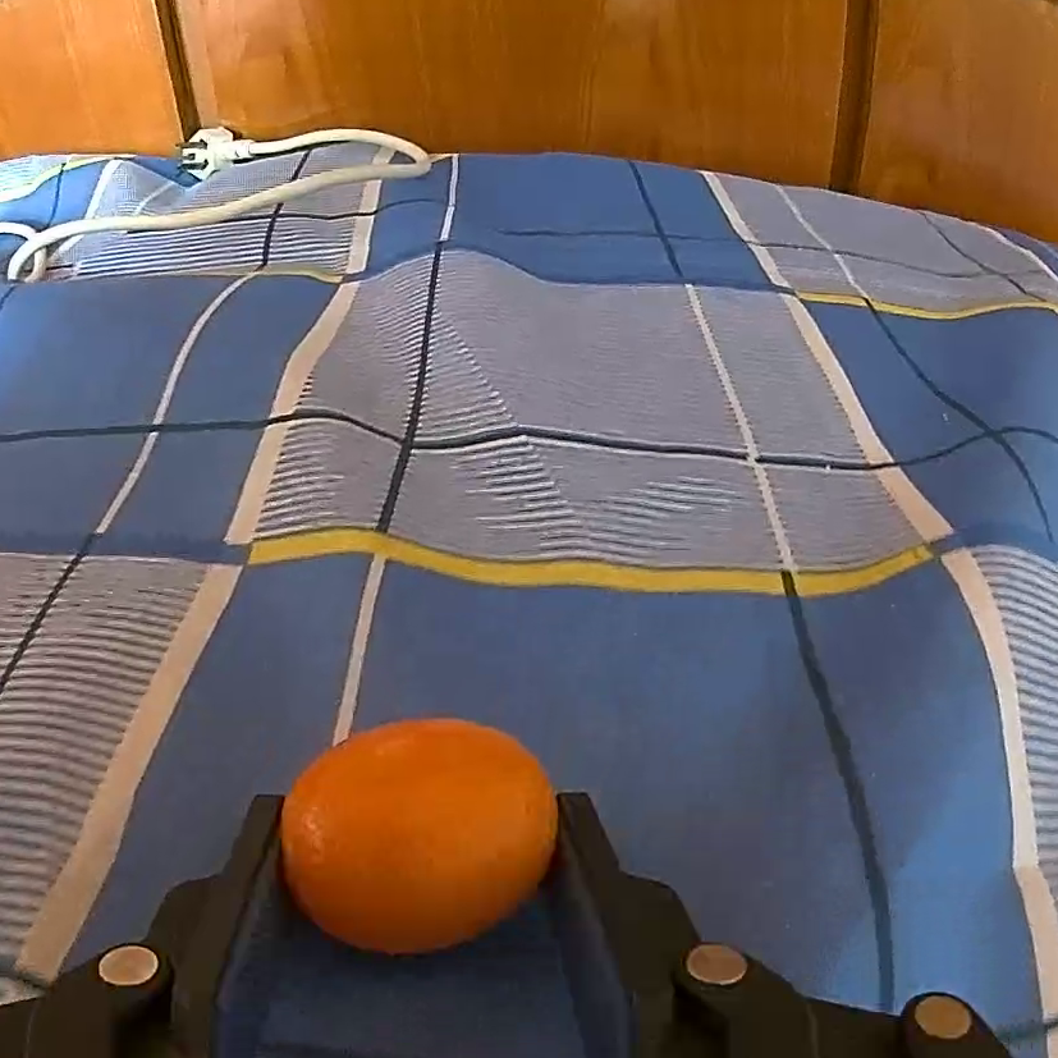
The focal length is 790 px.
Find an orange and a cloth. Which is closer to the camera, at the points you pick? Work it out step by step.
Orange: pixel (421, 833), depth ≈ 9.7 cm
Cloth: pixel (819, 507), depth ≈ 17.9 cm
Compare the depths: 9.7 < 17.9
Answer: orange
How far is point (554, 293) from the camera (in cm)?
26.1
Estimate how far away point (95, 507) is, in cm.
20.1
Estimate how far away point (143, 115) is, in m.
0.389
